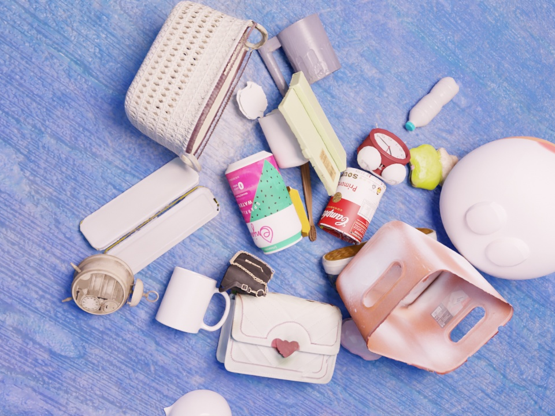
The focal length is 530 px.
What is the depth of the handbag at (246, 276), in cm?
89.5
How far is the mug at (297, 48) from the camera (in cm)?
95.6
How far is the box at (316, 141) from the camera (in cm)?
91.5
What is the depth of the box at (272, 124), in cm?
92.9
